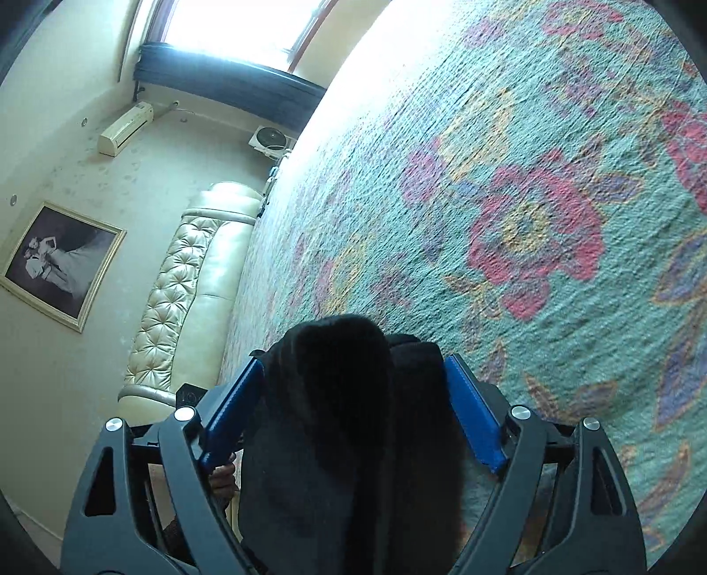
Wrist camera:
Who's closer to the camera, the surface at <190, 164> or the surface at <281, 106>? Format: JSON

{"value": "surface at <190, 164>"}

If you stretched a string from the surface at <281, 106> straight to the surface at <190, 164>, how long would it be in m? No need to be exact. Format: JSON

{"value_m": 1.1}

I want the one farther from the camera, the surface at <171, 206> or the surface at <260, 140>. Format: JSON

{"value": "surface at <260, 140>"}

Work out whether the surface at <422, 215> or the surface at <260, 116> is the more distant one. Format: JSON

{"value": "surface at <260, 116>"}

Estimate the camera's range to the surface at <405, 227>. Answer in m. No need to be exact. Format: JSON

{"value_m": 0.2}

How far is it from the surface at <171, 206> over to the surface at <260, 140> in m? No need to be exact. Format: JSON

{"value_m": 1.1}

